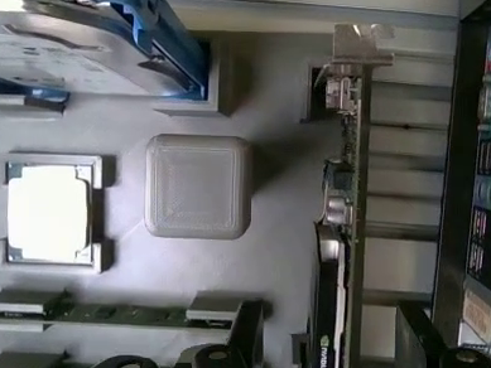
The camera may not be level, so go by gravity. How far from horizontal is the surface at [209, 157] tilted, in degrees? Around 1°.
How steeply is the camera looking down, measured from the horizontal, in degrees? Around 83°.
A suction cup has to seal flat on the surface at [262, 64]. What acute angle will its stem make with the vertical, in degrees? Around 1°.
